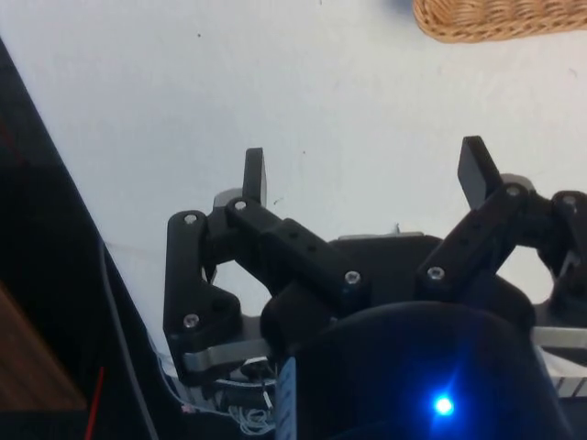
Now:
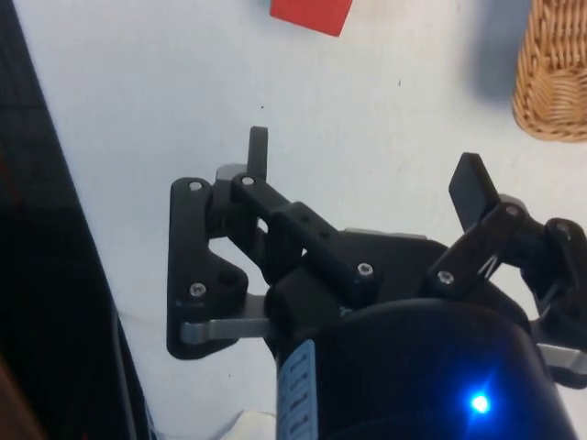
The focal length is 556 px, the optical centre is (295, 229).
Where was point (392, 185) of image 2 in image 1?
[331, 102]
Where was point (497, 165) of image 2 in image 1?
[424, 74]
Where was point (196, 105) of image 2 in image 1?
[139, 40]
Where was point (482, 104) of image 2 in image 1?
[400, 16]
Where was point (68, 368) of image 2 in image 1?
[82, 312]
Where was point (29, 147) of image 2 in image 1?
[24, 107]
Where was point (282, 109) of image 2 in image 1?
[218, 36]
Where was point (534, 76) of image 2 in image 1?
out of view
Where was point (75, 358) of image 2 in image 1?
[88, 302]
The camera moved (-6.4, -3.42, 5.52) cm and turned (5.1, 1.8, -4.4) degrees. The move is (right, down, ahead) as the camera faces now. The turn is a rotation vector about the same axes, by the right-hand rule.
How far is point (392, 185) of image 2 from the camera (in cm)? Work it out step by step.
Match in image 1: (331, 102)
Lens distortion: small
With the camera's turn undone = (331, 102) rotated by (-5.1, -1.8, 4.4) degrees = (321, 156)
Shift in x = 321 − 392 = -71 px
Pixels from centre = 321 − 295 = 26 px
Depth = (focal length × move right − pixels from centre × move ahead) / shift = (556 × (-6.4) − 26 × 5.52) / (-71) = (-3558.4 − 143.52) / (-71) = -3701.92 / (-71) = 52.1 cm
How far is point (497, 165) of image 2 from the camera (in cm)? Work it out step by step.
Match in image 1: (424, 74)
Lens distortion: small
With the camera's turn undone = (424, 74) rotated by (-5.1, -1.8, 4.4) degrees = (413, 136)
Shift in x = 413 − 497 = -84 px
Pixels from centre = 413 − 295 = 118 px
Depth = (focal length × move right − pixels from centre × move ahead) / shift = (556 × (-6.4) − 118 × 5.52) / (-84) = (-3558.4 − 651.36) / (-84) = -4209.76 / (-84) = 50.1 cm
